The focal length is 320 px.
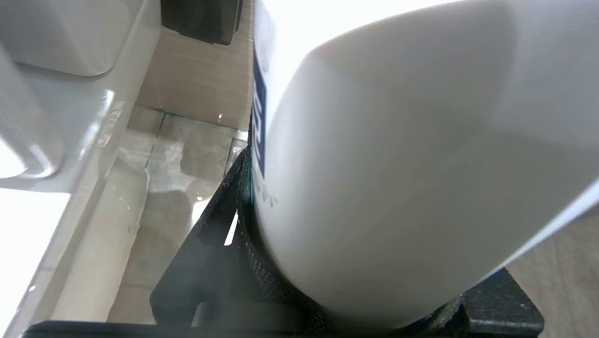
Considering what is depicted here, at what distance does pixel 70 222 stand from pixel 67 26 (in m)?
0.144

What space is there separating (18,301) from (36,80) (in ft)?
0.557

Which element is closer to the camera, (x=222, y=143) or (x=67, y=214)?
(x=67, y=214)

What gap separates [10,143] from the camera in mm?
190

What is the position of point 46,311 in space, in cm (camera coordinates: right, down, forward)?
(-19.6, 11.0, 24.2)

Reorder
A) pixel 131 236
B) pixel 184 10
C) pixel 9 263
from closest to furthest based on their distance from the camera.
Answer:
pixel 9 263, pixel 184 10, pixel 131 236

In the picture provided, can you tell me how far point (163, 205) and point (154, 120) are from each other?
0.706 ft

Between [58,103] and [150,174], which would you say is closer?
[58,103]

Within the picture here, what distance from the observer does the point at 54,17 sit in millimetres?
210

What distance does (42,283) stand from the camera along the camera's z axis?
8.93 inches

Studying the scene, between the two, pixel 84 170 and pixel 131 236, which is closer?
pixel 84 170

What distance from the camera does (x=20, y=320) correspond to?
21.4 cm

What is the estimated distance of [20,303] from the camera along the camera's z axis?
212mm

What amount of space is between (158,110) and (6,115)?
601mm

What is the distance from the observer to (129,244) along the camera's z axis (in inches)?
24.47

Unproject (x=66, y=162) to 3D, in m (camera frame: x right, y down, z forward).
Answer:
(-0.178, -0.005, 0.241)

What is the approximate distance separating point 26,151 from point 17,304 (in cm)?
10.4

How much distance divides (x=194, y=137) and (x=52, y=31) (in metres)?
0.555

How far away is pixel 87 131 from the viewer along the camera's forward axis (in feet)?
0.839

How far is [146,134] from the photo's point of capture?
73.2cm

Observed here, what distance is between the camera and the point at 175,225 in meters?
0.663

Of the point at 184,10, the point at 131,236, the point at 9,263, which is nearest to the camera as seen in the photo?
the point at 9,263

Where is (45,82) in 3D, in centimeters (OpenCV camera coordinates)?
(-21.0, -7.1, 25.9)
